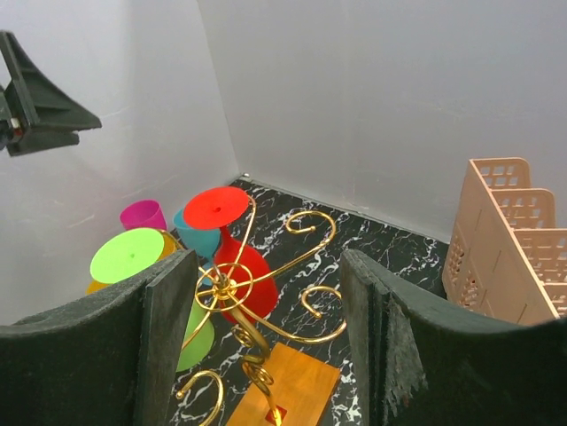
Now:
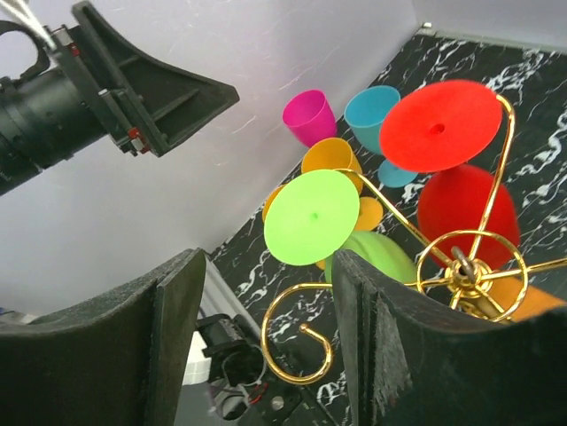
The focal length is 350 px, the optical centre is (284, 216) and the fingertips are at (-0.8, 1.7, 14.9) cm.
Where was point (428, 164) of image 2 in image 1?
[208, 225]
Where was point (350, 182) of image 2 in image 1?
[161, 236]
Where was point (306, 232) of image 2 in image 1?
[124, 264]
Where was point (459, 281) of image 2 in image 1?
[218, 289]
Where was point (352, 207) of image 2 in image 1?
[157, 251]
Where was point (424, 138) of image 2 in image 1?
[209, 213]
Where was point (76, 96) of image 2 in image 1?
out of view
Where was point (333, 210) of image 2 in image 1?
[146, 251]
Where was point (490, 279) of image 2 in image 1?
[235, 287]
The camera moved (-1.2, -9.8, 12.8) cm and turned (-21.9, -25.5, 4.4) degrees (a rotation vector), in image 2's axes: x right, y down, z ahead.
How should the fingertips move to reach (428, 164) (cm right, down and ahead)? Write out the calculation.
Same point in image 1: (208, 225)
Lens distortion: small
Corrected for the turn = (208, 225) rotated by (21.9, 25.5, -4.4) degrees = (364, 83)
Parallax in y = 83 - 164 = -81 px
Pixels from centre = 83 - 216 = -133 px
Depth = (focal length * move down - pixels from centre * move ahead) / parallax = (350 * (-9.8) - (-133) * 12.8) / (-81) = (-3430 - (-1702.4)) / (-81) = -1727.6 / (-81) = 21.3 cm
Right of the camera = (x - centre x) * depth / focal length = (428 - 284) * 21.3 / 350 = 8.8 cm
Down from the camera = (y - centre y) * depth / focal length = (164 - 216) * 21.3 / 350 = -3.2 cm
Offset = (right, down, depth) - fingertips = (8.8, -3.2, 21.3) - (-0.8, 1.7, 14.9) = (9.6, -4.9, 6.4) cm
Would closing now pinch that exact spot? no
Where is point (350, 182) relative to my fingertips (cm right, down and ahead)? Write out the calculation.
Same point in image 1: (161, 236)
Lens distortion: small
Corrected for the turn = (161, 236) rotated by (21.9, 25.5, -4.4) degrees = (318, 102)
Parallax in y = 102 - 182 = -80 px
Pixels from centre = 102 - 216 = -114 px
Depth = (focal length * move down - pixels from centre * move ahead) / parallax = (350 * (-9.8) - (-114) * 12.8) / (-80) = (-3430 - (-1459.2)) / (-80) = -1970.8 / (-80) = 24.6 cm
Right of the camera = (x - centre x) * depth / focal length = (350 - 284) * 24.6 / 350 = 4.6 cm
Down from the camera = (y - centre y) * depth / focal length = (182 - 216) * 24.6 / 350 = -2.4 cm
Offset = (right, down, depth) - fingertips = (4.6, -2.4, 24.6) - (-0.8, 1.7, 14.9) = (5.4, -4.1, 9.7) cm
Would closing now pinch that exact spot? no
